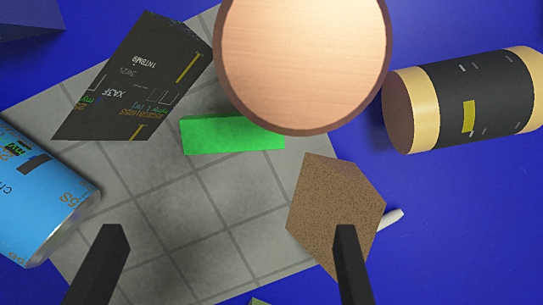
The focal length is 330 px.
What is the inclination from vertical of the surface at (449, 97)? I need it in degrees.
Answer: 70 degrees
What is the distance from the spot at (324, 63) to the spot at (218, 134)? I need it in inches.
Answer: 5.1 inches
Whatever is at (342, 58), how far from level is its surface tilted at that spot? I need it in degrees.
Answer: 0 degrees
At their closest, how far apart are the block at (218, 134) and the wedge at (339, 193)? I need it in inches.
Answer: 0.7 inches
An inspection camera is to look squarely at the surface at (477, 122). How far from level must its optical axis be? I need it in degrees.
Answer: 74 degrees
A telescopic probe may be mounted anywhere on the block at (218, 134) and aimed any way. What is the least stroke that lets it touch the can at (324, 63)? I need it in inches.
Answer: 0.4 inches
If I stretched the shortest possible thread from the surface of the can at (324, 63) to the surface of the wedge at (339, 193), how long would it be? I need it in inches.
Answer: 1.8 inches
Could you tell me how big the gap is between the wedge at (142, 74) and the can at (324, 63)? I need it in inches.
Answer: 0.6 inches
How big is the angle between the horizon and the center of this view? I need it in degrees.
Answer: 73 degrees
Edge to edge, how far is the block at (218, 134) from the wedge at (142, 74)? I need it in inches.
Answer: 0.4 inches
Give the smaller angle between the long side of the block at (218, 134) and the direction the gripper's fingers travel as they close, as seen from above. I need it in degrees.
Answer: 4 degrees
